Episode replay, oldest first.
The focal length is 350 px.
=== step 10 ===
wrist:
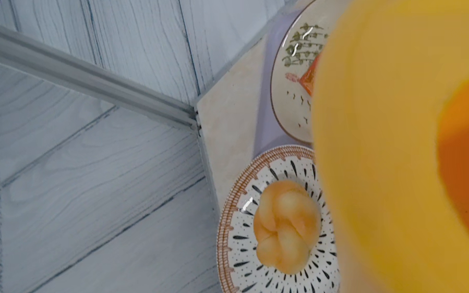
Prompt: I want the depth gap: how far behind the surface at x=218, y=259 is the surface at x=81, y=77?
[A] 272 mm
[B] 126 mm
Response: [B]

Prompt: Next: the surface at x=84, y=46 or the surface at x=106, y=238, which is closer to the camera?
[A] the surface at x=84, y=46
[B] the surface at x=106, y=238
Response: [B]

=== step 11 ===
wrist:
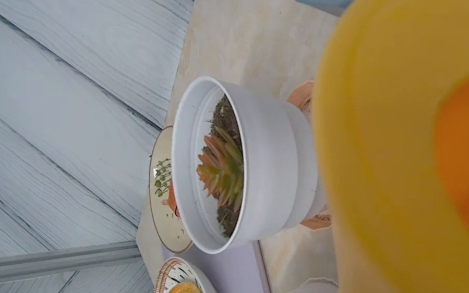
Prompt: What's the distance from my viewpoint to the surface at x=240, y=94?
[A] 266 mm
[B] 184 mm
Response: [A]

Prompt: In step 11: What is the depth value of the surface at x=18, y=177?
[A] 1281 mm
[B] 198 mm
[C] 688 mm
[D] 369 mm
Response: [C]

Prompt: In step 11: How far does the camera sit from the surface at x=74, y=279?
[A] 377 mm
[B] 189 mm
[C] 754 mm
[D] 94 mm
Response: [C]

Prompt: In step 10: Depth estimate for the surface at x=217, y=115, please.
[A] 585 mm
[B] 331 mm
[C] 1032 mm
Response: [A]

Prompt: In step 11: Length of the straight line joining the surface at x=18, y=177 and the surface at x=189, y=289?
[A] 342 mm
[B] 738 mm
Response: [A]

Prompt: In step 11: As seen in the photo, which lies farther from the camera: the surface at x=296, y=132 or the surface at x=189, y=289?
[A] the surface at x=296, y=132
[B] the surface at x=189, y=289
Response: [B]

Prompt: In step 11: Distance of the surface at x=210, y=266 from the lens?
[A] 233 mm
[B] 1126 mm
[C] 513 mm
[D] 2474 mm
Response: [C]

